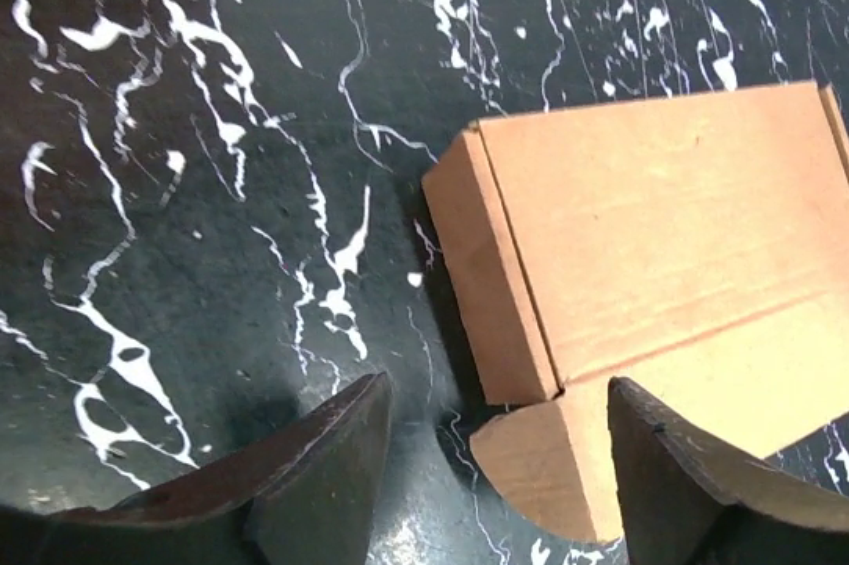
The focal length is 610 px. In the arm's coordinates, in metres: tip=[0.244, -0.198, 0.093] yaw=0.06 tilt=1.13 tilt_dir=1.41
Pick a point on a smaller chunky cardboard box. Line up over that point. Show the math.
Smaller chunky cardboard box: pixel (683, 244)
Spot straight below the gripper: (402, 408)
Offset right in the image: about 0.088 m
Offset up in the image: about 0.060 m
Image right, in the arm's axes = (cos(yaw), sin(yaw)) = (cos(0.06), sin(0.06)) = (0.998, 0.060)
Image up, in the arm's axes = (-sin(yaw), cos(yaw)) = (-0.060, 0.998)
Move = offset right * image right + offset up * image up = 0.088 * (0.998, 0.060) + 0.060 * (-0.060, 0.998) = (0.084, 0.065) m
Goal = tip + move = (0.244, -0.198) + (0.084, 0.065) = (0.328, -0.133) m
Length of the move = sqrt(0.084^2 + 0.065^2) = 0.106 m
Lined up before moving (within 0.02 m)? 0.106 >= 0.02, so no
